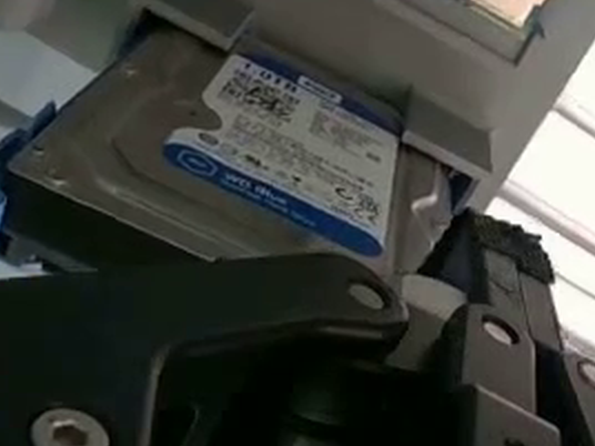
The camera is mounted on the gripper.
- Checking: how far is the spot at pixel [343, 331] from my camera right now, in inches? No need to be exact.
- Estimated at 4 in.
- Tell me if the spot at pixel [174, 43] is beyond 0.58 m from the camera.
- nope
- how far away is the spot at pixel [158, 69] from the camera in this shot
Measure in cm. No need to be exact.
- Around 26 cm.
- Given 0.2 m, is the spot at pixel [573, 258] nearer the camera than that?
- nope
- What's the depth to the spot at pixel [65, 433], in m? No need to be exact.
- 0.07 m.
